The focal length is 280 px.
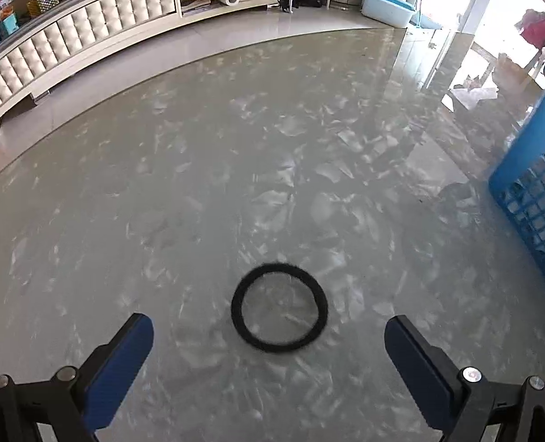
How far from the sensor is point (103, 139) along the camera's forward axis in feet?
0.603

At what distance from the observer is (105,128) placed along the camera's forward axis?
0.189m

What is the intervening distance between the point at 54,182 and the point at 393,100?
301 millimetres

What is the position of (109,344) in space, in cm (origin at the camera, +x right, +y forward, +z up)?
(-5.6, 7.5, -4.2)

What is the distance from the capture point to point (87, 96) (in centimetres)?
85.0

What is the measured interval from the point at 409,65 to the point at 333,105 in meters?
0.157

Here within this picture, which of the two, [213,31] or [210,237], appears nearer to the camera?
[210,237]

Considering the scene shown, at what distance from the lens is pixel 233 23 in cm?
113.2

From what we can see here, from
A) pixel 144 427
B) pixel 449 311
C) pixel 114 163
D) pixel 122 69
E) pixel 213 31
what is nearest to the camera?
pixel 144 427

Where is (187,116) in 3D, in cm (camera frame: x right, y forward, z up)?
(-6.5, 19.5, 8.2)

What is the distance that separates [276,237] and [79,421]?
13.0 cm

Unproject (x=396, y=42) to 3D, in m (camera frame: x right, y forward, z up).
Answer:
(0.171, 0.292, 0.249)

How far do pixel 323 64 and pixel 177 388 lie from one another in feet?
0.949

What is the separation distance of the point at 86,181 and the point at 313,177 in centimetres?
16.2

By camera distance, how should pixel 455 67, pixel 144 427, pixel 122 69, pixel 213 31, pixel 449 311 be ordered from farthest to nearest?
1. pixel 213 31
2. pixel 122 69
3. pixel 455 67
4. pixel 449 311
5. pixel 144 427

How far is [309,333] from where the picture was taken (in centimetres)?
12.9

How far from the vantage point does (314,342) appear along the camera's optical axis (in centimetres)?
12.8

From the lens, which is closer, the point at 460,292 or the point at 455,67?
the point at 460,292

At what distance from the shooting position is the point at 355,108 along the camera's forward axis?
0.210m

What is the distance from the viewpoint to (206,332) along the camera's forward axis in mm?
128

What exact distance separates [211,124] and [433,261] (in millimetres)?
180

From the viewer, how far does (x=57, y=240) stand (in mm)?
144

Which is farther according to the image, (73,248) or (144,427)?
(73,248)
